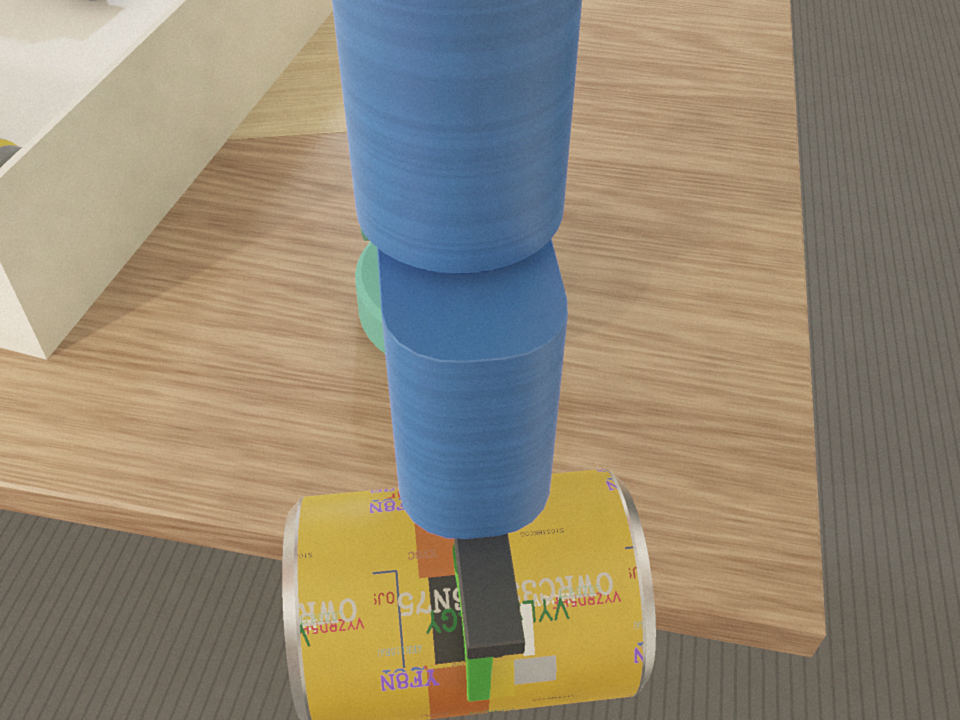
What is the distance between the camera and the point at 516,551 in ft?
0.93

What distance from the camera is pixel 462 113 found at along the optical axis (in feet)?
0.51

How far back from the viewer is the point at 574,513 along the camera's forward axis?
293 mm

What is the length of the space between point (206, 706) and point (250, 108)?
72.9 centimetres

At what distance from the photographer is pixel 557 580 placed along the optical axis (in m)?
0.28

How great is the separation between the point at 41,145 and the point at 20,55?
333 millimetres

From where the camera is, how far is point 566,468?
21.00 inches

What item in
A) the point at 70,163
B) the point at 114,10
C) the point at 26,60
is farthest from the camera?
the point at 114,10

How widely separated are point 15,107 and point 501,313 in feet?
2.31

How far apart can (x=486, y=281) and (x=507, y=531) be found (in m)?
0.06

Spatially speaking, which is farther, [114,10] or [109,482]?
[114,10]

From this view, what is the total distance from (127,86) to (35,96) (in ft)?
0.71

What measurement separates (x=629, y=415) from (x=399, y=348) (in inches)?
15.78

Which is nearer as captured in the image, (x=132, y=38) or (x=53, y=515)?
(x=53, y=515)

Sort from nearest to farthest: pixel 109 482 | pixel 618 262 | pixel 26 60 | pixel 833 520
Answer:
pixel 109 482 → pixel 618 262 → pixel 26 60 → pixel 833 520

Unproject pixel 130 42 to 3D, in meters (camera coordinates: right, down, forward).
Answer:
(-0.299, -0.272, 0.815)

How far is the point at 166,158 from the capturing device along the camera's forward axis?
655 mm

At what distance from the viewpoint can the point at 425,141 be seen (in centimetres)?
16.0

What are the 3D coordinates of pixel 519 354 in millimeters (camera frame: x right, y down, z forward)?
(7, -1, 171)

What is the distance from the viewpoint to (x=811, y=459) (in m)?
0.54

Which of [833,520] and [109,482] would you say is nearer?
[109,482]

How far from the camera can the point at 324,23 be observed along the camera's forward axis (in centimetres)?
84.8

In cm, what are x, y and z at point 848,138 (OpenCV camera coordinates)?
(74.4, -44.7, 192.1)
